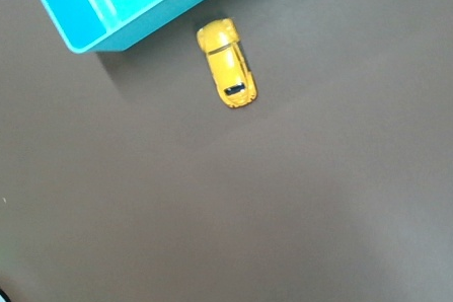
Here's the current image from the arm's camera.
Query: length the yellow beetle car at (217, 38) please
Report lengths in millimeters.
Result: I'd guess 104mm.
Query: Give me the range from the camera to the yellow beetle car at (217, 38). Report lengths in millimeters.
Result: Somewhere near 466mm.
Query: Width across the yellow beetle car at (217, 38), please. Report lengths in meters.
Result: 0.043m or so.
